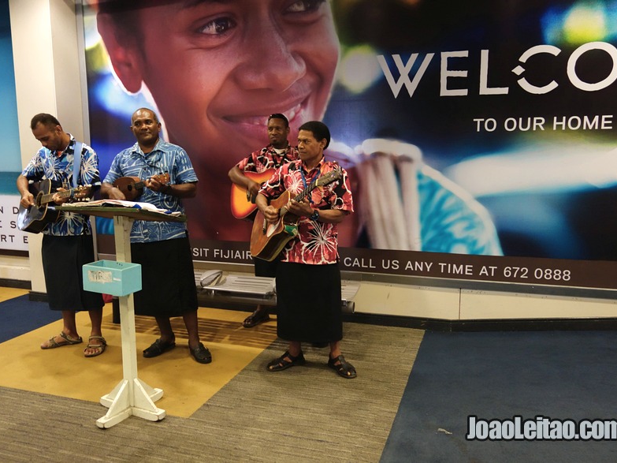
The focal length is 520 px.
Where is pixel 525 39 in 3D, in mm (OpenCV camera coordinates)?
(1616, -1424, 3920)

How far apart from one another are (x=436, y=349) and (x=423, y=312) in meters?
0.48

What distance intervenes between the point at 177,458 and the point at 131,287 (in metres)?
0.89

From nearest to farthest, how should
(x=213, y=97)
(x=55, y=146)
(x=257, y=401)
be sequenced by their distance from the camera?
(x=257, y=401) → (x=55, y=146) → (x=213, y=97)

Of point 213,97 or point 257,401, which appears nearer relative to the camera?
point 257,401

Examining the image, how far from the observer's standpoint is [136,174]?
3515 millimetres

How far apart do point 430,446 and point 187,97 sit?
11.9 ft

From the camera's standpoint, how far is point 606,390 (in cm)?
324

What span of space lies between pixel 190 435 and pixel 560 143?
10.8ft

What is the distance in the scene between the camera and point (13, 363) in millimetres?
3724

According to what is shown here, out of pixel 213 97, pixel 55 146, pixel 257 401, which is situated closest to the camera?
pixel 257 401

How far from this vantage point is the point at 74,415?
2.96 meters

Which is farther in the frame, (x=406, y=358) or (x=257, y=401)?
(x=406, y=358)

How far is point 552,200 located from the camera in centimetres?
404

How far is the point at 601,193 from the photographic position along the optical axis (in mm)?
3966

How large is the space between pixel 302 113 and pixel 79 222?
78.9 inches

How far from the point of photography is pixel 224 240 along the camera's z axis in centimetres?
491

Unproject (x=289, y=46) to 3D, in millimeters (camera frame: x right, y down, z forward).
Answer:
(-161, -1567, 4451)

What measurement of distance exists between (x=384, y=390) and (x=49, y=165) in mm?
2834

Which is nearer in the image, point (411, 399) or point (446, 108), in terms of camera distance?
point (411, 399)

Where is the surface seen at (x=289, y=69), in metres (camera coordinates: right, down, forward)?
(-0.16, -1.38, 4.48)

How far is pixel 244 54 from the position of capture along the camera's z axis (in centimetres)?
460

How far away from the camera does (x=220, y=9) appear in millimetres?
4618
